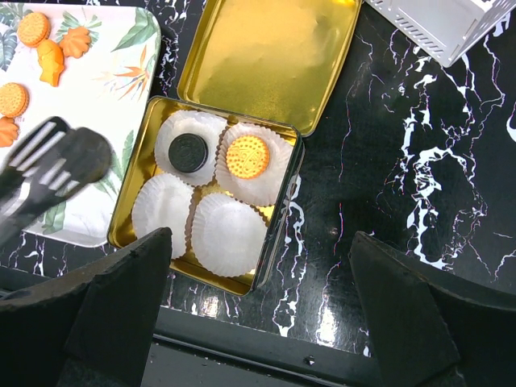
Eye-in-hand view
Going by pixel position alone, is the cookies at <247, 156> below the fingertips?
no
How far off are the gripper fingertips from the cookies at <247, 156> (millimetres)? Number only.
202
